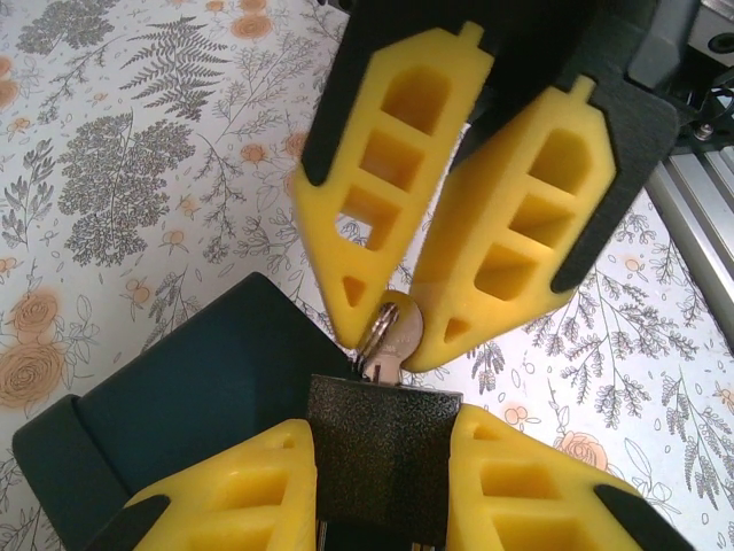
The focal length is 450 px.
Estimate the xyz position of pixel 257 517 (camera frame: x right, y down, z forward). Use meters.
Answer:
(-0.015, 0.032, 0.058)

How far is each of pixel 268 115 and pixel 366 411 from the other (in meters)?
0.345

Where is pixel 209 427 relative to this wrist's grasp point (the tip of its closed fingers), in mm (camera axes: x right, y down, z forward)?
(-41, 3, 15)

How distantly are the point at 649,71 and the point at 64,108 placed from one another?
452mm

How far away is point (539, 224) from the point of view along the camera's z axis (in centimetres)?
9.3

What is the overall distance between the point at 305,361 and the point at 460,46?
77 millimetres

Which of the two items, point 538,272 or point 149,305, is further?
point 149,305

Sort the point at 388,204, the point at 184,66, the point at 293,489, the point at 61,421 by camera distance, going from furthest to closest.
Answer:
the point at 184,66
the point at 61,421
the point at 388,204
the point at 293,489

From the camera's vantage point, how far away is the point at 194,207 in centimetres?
33.0

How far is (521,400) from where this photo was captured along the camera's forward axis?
25.9 cm

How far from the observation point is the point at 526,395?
0.260m

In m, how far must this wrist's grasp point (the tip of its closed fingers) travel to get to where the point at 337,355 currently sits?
0.025

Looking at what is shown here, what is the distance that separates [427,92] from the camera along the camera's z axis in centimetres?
8.4

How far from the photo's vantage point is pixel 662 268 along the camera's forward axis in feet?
0.992

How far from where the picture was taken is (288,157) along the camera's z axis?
354mm

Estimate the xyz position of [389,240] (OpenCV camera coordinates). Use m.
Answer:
(0.004, -0.007, 0.087)

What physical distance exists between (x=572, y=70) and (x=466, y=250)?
0.038m

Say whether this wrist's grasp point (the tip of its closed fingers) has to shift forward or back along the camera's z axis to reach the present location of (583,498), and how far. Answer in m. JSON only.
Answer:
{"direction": "back", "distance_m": 0.033}

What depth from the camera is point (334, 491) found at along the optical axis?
0.256ft

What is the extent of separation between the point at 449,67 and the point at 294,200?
3.8 centimetres

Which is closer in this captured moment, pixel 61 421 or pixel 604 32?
pixel 604 32

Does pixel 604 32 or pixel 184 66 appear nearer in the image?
pixel 604 32

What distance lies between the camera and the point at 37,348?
27.5 centimetres

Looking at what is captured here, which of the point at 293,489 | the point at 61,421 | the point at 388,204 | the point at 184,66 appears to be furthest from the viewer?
the point at 184,66

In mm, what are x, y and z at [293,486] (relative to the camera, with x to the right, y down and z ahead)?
(-12, 31, 66)

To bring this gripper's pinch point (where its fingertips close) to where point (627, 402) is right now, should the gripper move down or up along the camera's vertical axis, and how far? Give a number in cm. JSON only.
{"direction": "down", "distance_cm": 3.9}

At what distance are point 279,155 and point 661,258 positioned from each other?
29.1 cm
